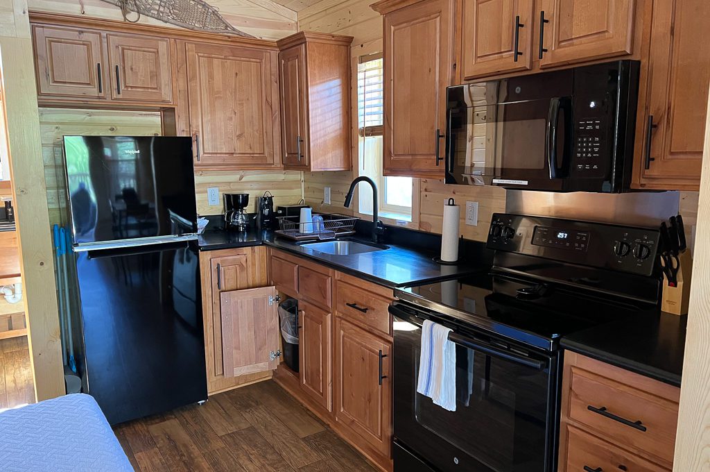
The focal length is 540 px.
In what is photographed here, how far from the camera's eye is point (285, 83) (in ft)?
11.5

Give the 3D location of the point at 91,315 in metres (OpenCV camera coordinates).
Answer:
(-1.39, 0.42, 2.84)

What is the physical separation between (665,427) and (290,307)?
225cm

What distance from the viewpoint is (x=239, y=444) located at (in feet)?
9.07

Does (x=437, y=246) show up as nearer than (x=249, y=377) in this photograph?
Yes

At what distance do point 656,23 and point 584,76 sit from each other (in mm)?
236

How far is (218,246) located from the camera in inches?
123

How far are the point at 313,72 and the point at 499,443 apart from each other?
7.79 ft

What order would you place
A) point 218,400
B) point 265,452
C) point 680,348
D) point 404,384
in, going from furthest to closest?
point 218,400 > point 265,452 > point 404,384 > point 680,348

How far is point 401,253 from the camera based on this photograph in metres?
2.85

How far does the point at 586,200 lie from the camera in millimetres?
2041

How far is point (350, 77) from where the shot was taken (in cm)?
340

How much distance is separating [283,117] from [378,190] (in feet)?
2.72

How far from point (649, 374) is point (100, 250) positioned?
2.58 metres

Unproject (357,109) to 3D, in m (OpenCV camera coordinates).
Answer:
(0.02, -0.79, 3.37)

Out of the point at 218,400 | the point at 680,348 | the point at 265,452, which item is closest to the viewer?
the point at 680,348

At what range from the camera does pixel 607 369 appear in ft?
4.72

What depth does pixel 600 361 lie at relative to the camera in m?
1.45

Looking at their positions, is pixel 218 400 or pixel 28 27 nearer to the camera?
pixel 28 27

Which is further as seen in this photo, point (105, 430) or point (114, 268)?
point (114, 268)

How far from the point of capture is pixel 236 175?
375 cm

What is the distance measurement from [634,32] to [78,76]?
2.72m

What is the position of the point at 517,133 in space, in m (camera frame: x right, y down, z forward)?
(0.59, -0.37, 1.94)
